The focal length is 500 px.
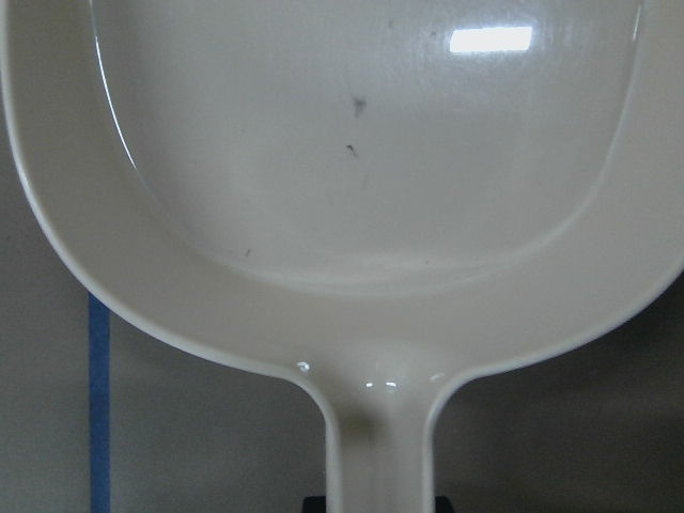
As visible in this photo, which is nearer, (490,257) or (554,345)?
(554,345)

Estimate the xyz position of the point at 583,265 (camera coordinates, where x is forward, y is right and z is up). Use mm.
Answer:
(160, 77, -2)

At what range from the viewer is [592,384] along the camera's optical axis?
0.703 feet

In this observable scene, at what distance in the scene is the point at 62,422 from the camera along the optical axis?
9.27 inches

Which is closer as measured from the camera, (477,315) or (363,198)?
(477,315)

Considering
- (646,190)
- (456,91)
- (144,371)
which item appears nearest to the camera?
(646,190)

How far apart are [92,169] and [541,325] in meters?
0.158

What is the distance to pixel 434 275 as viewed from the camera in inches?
7.14

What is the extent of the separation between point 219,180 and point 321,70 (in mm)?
56

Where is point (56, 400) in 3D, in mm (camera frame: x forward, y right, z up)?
(234, -135, -66)

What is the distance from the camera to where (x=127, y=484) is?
238 mm

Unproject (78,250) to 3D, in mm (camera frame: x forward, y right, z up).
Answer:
(150, -80, 3)

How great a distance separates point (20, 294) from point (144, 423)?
8.2 cm

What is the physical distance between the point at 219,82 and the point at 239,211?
1.92 inches

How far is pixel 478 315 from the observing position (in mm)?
162

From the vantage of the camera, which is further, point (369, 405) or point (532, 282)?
point (532, 282)

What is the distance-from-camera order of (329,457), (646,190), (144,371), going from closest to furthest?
1. (329,457)
2. (646,190)
3. (144,371)

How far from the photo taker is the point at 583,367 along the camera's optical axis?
21.3 centimetres

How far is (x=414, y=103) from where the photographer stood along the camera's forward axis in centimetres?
18.0

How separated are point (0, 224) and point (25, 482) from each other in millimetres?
126

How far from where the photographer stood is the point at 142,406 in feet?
0.758

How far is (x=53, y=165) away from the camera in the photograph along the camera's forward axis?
162 millimetres

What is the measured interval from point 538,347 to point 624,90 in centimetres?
10.0
